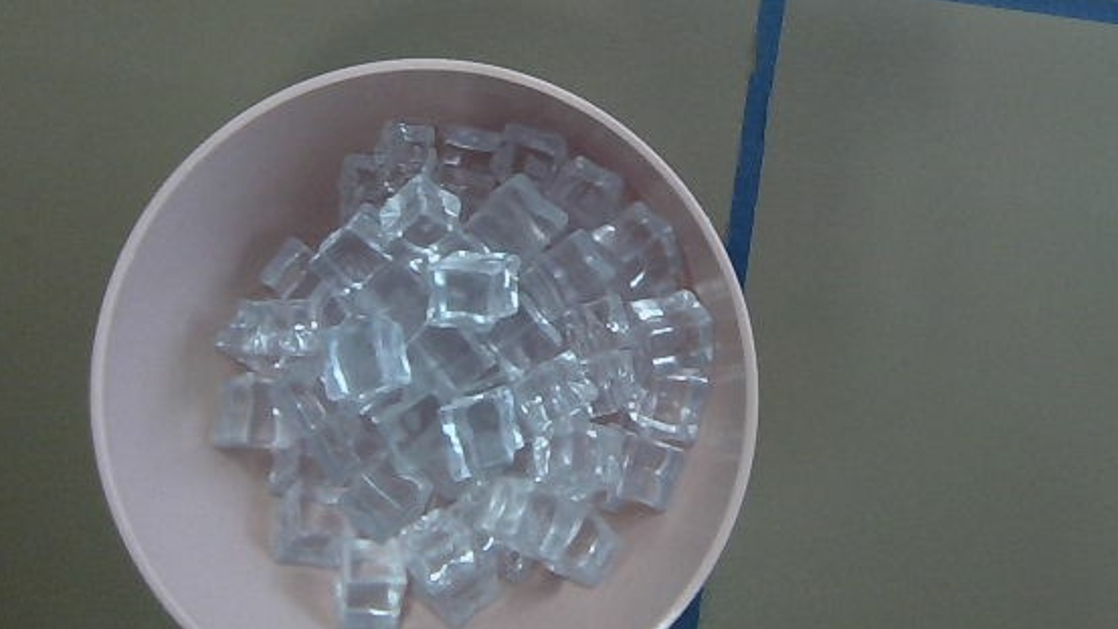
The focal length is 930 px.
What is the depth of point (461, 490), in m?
0.326
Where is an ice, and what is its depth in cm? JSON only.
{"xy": [373, 577], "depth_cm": 32.1}
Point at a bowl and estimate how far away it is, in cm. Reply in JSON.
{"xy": [193, 506], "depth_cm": 31.2}
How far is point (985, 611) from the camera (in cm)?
37.0
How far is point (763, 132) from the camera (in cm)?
37.8
